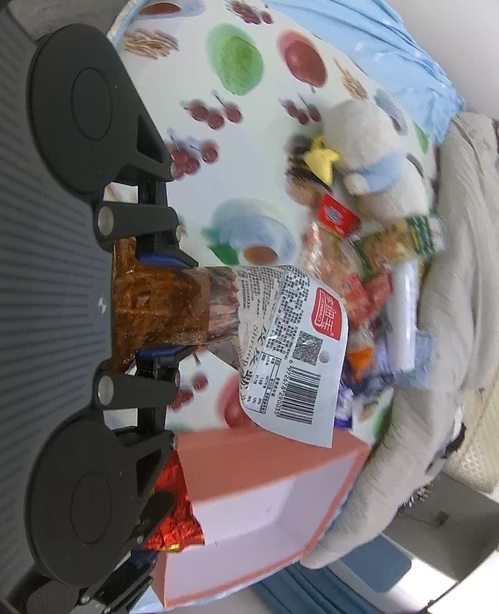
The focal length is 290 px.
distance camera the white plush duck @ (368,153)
0.287 meters or so.
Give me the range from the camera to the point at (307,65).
Looks like 0.304 meters.
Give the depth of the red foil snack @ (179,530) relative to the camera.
Depth: 0.157 meters.
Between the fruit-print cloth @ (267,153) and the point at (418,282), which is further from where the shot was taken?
the point at (418,282)
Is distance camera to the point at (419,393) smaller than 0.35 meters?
no
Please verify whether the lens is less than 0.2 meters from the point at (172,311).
yes
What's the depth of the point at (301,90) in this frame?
I'd say 0.312 meters.
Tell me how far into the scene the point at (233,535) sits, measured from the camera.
The camera is 0.449 meters from the point at (233,535).
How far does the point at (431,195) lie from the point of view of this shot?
It's roughly 0.564 meters from the lens.
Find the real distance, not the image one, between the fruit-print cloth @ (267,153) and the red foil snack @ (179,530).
Somewhere around 0.390 meters.
